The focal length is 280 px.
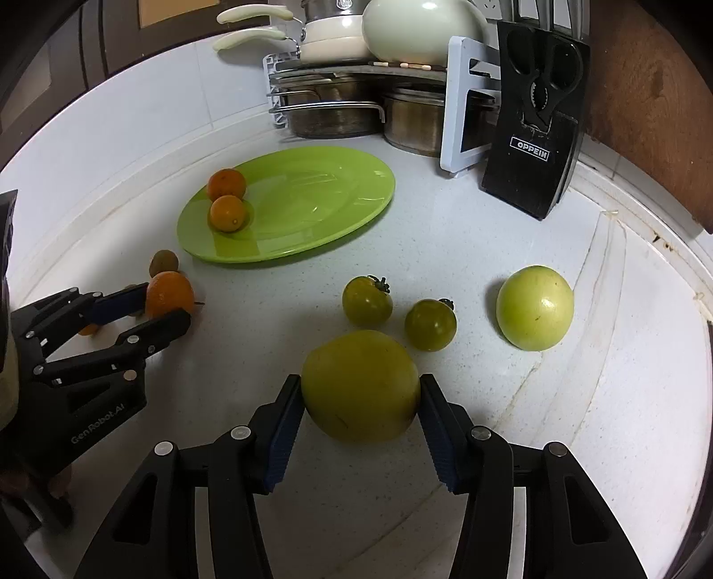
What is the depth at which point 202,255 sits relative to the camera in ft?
0.601

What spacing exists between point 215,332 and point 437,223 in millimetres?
196

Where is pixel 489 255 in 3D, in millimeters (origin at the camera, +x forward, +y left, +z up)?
(200, -102, 40)

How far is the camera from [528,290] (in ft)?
0.416

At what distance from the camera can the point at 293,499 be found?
10.3 cm

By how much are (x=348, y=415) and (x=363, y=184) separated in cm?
22.3

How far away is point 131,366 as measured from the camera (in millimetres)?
96

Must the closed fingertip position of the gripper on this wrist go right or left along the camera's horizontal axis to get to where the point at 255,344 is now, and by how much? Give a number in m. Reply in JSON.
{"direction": "left", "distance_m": 0.065}

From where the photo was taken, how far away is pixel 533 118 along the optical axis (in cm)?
17.6

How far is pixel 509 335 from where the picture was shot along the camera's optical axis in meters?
0.142

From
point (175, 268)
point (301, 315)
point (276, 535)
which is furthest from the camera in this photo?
point (175, 268)

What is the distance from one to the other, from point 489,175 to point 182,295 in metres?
0.303

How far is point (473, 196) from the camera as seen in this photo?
0.848 feet

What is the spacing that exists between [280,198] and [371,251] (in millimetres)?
122

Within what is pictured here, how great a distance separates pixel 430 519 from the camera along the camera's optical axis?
95mm

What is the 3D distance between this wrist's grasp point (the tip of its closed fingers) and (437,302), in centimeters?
5.7

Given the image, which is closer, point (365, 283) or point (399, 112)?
point (365, 283)

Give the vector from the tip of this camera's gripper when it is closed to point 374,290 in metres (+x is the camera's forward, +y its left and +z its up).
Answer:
(0.018, -0.006, 0.045)

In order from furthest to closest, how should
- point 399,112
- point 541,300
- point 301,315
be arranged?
1. point 399,112
2. point 301,315
3. point 541,300

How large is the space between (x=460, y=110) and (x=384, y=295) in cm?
21.7

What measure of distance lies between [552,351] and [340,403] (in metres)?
0.141

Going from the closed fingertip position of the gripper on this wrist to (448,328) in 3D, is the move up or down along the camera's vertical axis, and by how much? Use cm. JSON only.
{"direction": "up", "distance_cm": 2.5}

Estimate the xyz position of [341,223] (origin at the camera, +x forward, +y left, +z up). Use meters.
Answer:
(0.200, 0.015, 0.062)

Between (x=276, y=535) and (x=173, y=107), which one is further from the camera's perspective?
(x=173, y=107)

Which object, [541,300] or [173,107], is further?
[173,107]

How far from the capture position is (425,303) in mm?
142

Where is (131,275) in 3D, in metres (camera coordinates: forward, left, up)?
(0.208, 0.234, 0.032)
